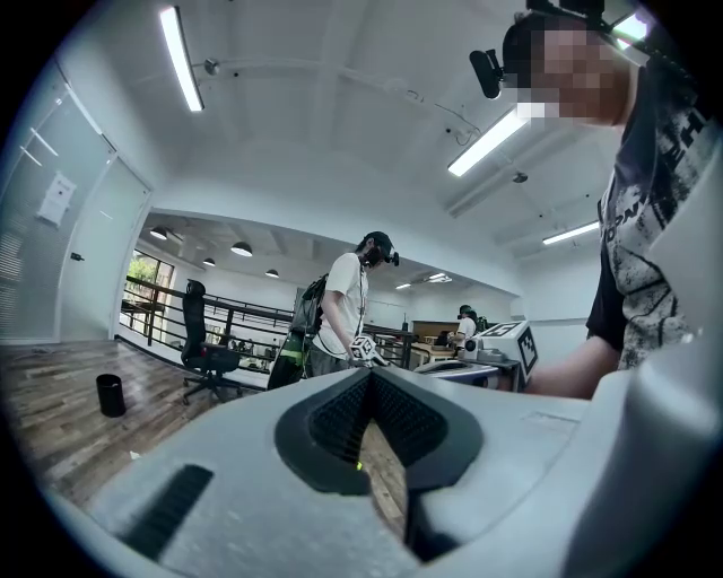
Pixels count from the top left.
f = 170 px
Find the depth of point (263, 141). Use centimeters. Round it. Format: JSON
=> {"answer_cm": 209}
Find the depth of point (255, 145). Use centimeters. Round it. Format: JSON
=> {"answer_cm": 205}
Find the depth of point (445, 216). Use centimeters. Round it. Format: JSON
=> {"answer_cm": 325}
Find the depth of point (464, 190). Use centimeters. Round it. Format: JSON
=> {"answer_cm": 264}
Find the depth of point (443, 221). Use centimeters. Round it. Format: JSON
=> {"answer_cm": 321}
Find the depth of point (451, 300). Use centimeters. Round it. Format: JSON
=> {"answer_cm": 488}
